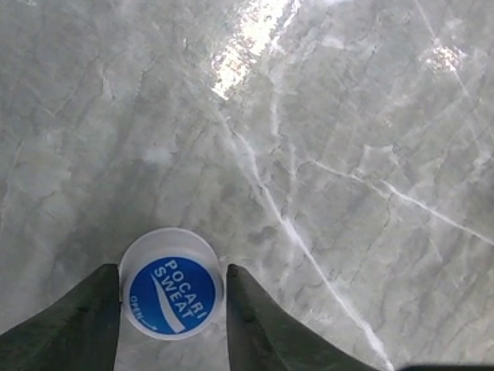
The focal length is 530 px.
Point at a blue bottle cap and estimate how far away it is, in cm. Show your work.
Position in the image: (170, 284)
Edges: (168, 228), (174, 339)
Apparent size = sqrt((174 - 168)^2 + (339 - 228)^2) = 111 px
Physical size: about 3.2 cm
Depth = focal length * physical size / apparent size = 530 * 3.2 / 111 = 15.3 cm
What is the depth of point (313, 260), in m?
0.167
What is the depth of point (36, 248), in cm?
15.5
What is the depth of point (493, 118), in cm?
15.9
